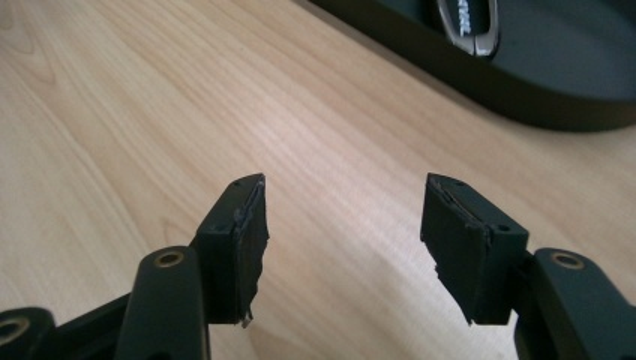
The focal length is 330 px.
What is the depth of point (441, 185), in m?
0.09
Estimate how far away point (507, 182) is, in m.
0.17
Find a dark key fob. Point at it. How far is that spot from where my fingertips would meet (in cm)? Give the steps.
Where the fingertips would meet: at (343, 198), depth ≈ 11.2 cm
Dark key fob: at (464, 18), depth ≈ 19.2 cm
Ahead = object depth - fingertip depth = 19.2 - 11.2 = 8.0 cm
Right of the fingertips ≈ 7.8 cm
Down from the fingertips ≈ -10.2 cm
Distance = √(ahead² + right² + down²) = √(8.0² + 7.8² + (-10.2)²) = 15.1 cm
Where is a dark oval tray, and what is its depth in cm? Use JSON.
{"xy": [573, 62], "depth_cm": 18.7}
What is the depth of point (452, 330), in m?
0.14
